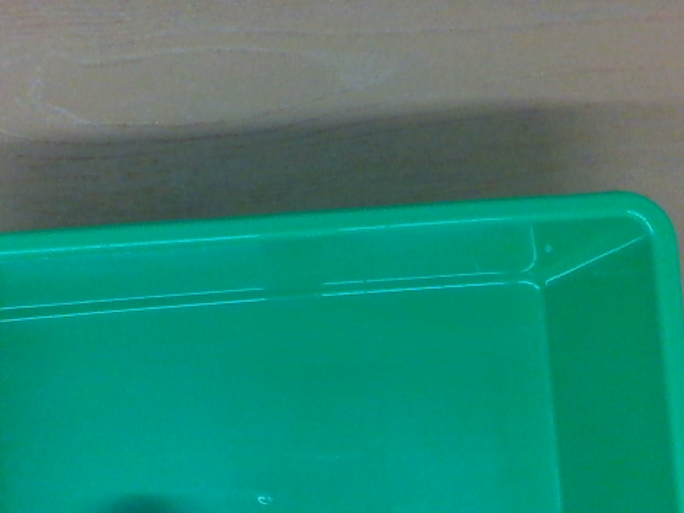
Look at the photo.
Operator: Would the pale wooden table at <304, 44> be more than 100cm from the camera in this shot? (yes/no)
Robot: No
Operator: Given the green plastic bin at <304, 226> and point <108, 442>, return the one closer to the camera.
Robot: Out of the green plastic bin at <304, 226> and point <108, 442>, closest to the camera is the green plastic bin at <304, 226>.
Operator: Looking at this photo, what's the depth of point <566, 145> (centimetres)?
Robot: Point <566, 145> has a depth from the camera of 54.1cm.
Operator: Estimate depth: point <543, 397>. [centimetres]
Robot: The distance from the camera to point <543, 397> is 52.2cm.
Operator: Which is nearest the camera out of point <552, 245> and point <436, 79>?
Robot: Out of point <552, 245> and point <436, 79>, closest to the camera is point <552, 245>.
